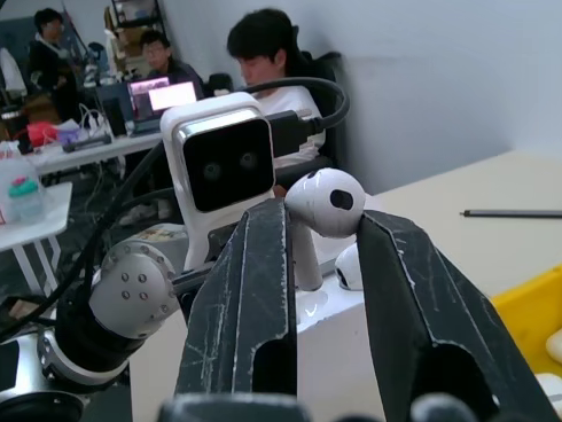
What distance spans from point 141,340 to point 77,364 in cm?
4.3

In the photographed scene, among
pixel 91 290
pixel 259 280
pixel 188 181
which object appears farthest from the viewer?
pixel 91 290

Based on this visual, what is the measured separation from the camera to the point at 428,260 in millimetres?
72

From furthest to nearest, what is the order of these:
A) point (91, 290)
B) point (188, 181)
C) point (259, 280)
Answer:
point (91, 290), point (188, 181), point (259, 280)

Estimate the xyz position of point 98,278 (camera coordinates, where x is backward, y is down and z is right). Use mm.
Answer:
(-294, 43, -117)

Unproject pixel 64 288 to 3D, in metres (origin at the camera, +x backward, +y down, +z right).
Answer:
(-0.298, 0.050, -0.140)

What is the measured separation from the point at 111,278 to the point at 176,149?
0.422 ft

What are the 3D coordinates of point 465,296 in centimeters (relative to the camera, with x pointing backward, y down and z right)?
(-6.7, 1.3, 2.7)

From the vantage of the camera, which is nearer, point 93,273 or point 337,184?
point 337,184

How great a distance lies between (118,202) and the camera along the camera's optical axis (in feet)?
0.896

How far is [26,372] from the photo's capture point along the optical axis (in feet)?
0.999

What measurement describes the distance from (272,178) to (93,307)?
0.519ft

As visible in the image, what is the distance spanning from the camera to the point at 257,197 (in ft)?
0.716

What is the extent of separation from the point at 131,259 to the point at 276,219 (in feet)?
0.725

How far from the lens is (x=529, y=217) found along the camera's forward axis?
62.5 cm

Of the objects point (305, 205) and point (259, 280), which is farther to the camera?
point (305, 205)

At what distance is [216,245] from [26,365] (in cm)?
19.0

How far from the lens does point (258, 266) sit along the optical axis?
0.069 meters

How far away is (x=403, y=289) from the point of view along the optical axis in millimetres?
69

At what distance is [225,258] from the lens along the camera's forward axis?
0.073m

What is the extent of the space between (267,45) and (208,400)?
1.380 m

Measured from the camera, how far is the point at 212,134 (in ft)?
0.634

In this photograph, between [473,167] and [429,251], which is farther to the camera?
[473,167]
